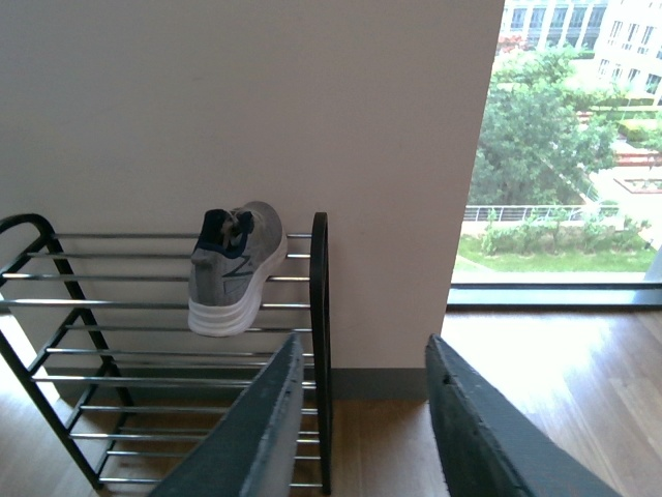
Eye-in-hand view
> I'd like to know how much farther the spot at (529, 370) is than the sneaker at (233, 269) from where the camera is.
68.7 centimetres
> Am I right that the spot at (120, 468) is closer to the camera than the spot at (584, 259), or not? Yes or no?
yes
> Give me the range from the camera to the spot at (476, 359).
118.9 centimetres
